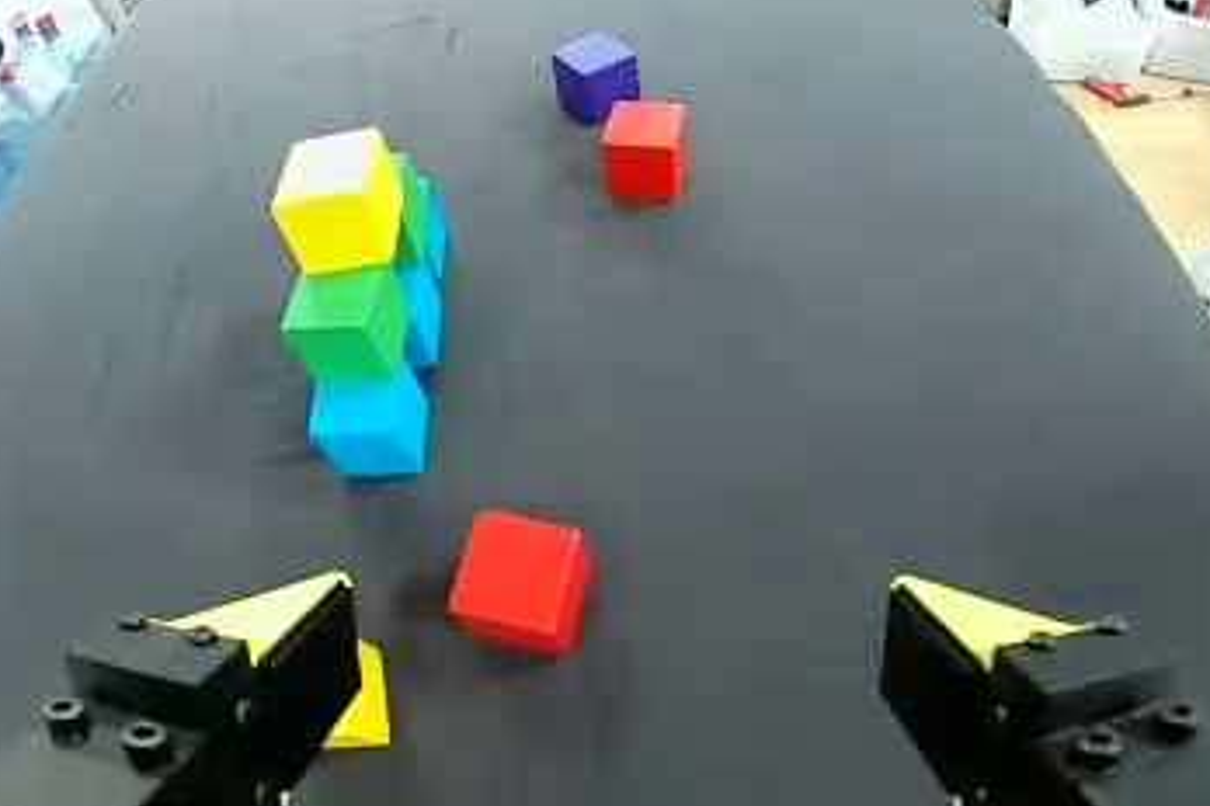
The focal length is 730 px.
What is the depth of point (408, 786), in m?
0.17
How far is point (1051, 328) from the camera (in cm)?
25.3
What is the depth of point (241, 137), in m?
0.38
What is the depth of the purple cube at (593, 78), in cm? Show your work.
Actual span ≈ 4.2 cm
Edge pixels: (558, 96), (636, 57)
Apparent span = √((636 − 558)² + (96 − 57)²) = 87 px
Depth = focal length × actual span ÷ apparent span = 730 × 4.2 ÷ 87 = 35.2 cm
